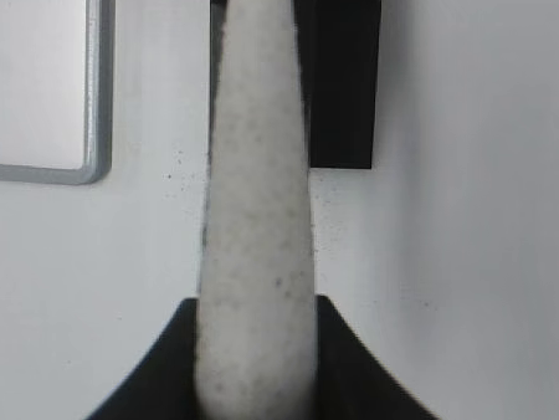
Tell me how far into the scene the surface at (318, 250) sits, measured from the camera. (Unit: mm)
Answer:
About 307 mm
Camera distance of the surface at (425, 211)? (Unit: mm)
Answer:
About 301 mm
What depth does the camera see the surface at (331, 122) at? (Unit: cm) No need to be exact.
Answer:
About 29 cm
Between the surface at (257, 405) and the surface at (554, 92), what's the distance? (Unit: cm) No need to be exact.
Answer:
About 26 cm
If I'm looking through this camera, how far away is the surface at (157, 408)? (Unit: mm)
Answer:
About 79 mm
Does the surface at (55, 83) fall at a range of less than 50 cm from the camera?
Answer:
Yes
